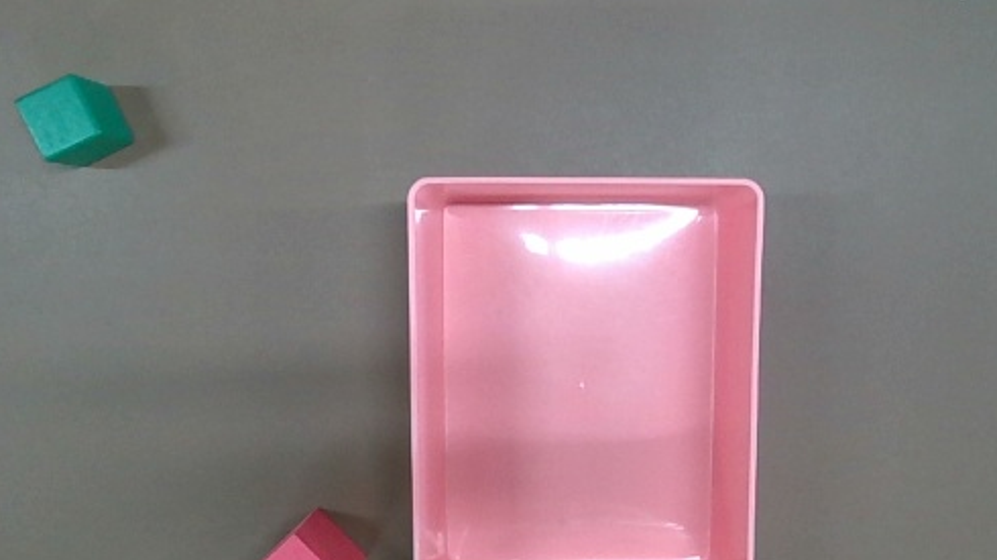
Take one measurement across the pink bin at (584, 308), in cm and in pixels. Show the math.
Actual size ≈ 24.5 cm
Edge pixels: (414, 407), (755, 407)
Size in the image = 755 - 414 = 341 px
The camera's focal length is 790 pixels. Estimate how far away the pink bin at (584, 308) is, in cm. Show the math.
Depth = focal length * actual size / size in the image = 790 * 24.5 / 341 = 56.8 cm
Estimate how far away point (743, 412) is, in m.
0.568
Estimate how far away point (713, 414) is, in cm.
63.6
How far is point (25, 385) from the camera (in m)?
0.640
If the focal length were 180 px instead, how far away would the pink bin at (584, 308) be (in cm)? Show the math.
Depth = focal length * actual size / size in the image = 180 * 24.5 / 341 = 12.9 cm
